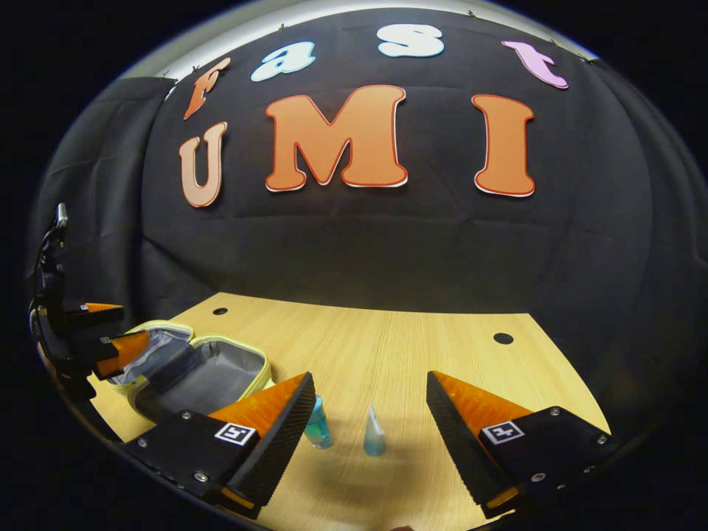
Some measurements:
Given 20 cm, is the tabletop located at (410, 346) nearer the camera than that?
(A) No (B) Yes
A
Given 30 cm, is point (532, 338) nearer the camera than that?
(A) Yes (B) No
B
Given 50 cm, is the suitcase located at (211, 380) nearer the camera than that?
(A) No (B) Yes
B
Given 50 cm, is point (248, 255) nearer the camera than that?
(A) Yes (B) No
B
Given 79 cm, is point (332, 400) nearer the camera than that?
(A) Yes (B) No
A
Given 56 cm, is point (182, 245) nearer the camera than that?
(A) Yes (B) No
B
